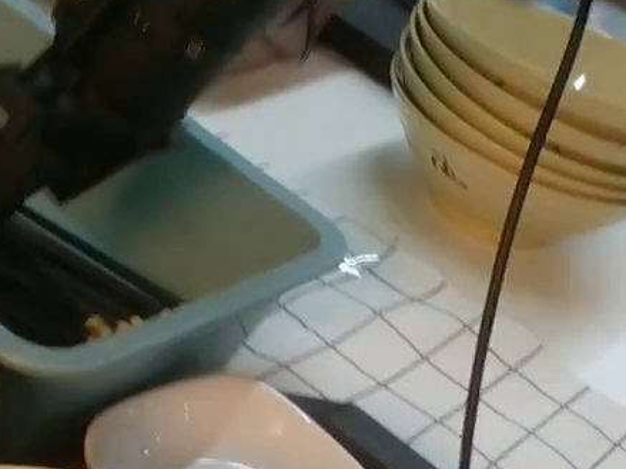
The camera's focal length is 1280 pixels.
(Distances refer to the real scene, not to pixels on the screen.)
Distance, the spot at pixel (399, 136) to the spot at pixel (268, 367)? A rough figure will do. around 0.40 m
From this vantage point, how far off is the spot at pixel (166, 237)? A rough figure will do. around 0.79 m
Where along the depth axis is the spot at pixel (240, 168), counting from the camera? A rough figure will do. around 0.75 m
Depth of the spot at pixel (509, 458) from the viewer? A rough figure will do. around 0.75 m
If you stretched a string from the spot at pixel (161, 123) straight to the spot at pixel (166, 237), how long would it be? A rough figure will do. around 0.17 m
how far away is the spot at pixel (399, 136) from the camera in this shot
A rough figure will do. around 1.11 m
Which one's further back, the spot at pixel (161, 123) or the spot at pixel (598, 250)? the spot at pixel (598, 250)
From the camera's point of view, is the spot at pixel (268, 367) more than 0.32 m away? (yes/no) yes
